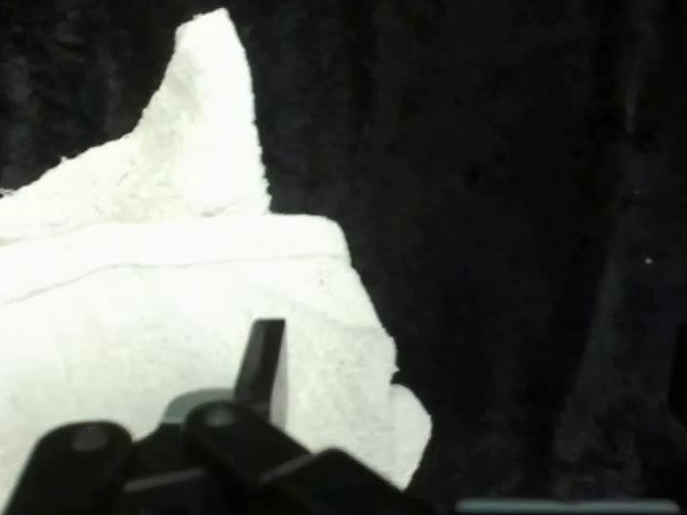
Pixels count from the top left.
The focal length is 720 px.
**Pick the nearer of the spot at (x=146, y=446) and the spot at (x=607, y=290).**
The spot at (x=146, y=446)

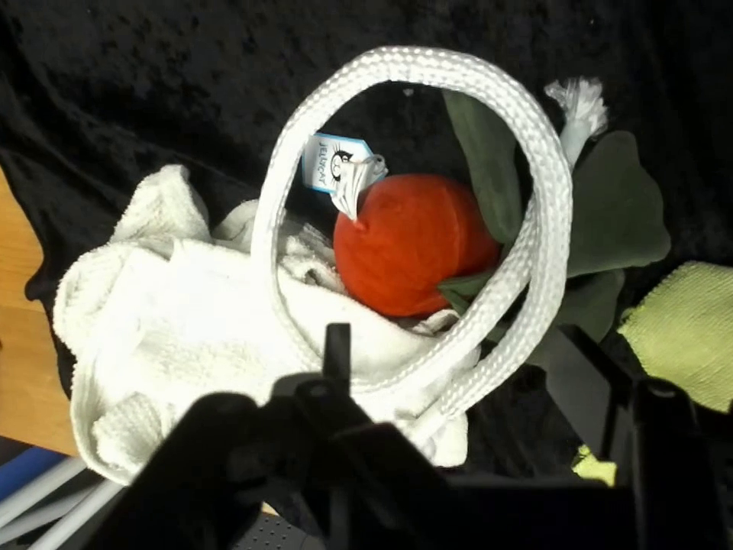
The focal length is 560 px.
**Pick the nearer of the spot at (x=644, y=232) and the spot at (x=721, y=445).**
The spot at (x=721, y=445)

